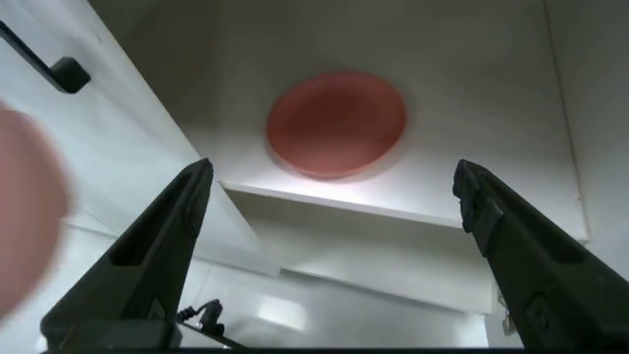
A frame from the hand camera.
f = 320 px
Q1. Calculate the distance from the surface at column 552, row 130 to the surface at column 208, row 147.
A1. Around 37.6 cm.

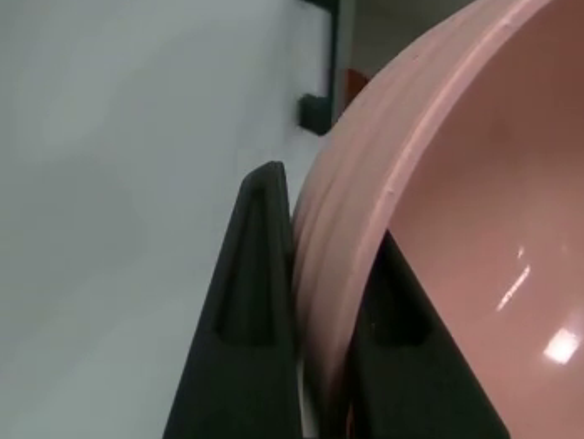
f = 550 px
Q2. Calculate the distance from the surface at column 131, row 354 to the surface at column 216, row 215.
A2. Around 9.3 cm.

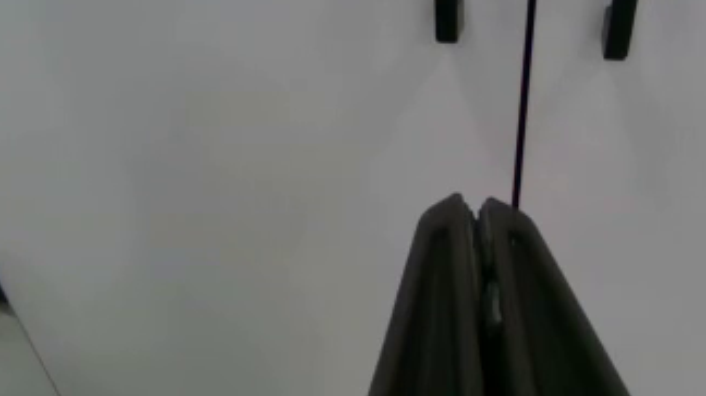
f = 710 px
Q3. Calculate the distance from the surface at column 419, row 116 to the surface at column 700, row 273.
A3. Around 18.9 cm.

